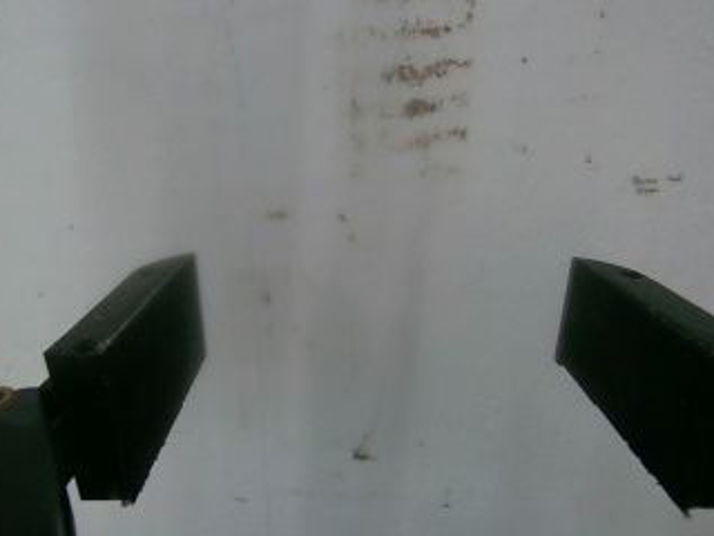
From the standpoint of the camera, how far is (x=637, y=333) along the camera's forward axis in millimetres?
84

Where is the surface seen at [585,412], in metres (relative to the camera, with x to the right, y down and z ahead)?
(0.086, 0.054, 0.187)

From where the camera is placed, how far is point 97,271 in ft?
0.582

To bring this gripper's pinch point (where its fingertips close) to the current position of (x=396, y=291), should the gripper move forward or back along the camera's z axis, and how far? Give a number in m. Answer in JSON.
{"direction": "forward", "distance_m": 0.063}

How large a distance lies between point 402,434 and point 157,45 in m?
0.167

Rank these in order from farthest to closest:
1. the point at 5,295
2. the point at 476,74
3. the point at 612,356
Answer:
1. the point at 5,295
2. the point at 476,74
3. the point at 612,356

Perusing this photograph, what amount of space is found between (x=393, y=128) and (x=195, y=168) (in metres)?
0.070

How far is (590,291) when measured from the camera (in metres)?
0.098

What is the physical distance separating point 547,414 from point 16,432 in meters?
0.176

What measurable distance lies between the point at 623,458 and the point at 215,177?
0.614 feet

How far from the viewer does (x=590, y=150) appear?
0.529ft

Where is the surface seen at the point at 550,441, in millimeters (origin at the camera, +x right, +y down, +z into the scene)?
(74, 67, 190)

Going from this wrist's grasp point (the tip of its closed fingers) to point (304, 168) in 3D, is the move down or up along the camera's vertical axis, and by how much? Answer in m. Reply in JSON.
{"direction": "up", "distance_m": 0.041}

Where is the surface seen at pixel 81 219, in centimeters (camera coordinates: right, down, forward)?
(-10.2, -1.8, 17.2)

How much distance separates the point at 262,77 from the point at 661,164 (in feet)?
0.439

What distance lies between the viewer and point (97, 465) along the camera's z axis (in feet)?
0.231

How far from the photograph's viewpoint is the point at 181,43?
155mm

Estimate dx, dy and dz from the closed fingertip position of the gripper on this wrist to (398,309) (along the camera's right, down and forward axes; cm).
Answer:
(1.0, 0.9, 6.5)

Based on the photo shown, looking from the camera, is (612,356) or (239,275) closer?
(612,356)

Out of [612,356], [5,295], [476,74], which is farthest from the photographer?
[5,295]

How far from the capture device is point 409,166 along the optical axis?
0.164 m

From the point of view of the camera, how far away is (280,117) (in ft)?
0.528

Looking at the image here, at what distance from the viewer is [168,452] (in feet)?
0.650

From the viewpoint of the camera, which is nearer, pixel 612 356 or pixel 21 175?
pixel 612 356

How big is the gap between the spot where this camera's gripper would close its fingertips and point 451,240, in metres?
0.066

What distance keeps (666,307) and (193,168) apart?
0.470ft
